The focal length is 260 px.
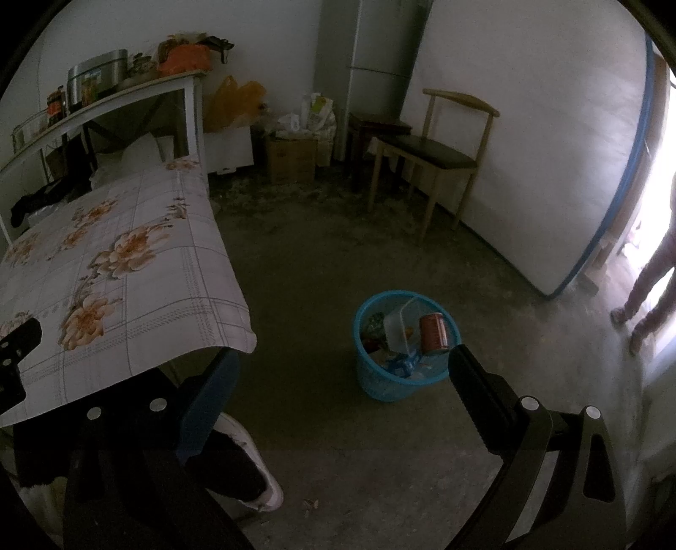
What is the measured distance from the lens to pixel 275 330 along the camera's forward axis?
2.353ft

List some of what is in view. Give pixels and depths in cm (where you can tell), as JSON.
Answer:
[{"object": "wooden chair", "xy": [440, 152], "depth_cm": 94.1}, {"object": "blue mesh trash basket", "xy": [404, 381]}, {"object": "red can", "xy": [433, 332], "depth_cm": 50.6}, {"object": "clear plastic container", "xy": [397, 328]}, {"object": "white shoe", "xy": [270, 496]}]

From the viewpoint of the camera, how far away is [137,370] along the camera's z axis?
152 mm

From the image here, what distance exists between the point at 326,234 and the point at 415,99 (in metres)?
1.118

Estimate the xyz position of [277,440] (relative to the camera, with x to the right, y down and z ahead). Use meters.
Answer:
(-0.156, 0.367, 0.496)

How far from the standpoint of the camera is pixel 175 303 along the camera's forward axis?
8.17 inches

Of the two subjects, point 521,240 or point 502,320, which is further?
point 521,240

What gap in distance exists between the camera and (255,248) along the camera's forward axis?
0.969 metres

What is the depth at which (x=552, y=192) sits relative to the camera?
800mm

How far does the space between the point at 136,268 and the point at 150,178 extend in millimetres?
334

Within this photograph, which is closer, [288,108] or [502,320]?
[502,320]

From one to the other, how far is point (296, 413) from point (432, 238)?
0.949 meters

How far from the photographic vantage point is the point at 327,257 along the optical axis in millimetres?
974

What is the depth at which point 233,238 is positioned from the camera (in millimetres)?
1003

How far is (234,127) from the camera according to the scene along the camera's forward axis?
1.336 metres

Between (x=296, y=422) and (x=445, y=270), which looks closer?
(x=296, y=422)

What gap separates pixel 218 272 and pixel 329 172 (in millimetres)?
1522

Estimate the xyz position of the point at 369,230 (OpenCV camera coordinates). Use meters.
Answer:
(0.101, -0.213, 1.137)
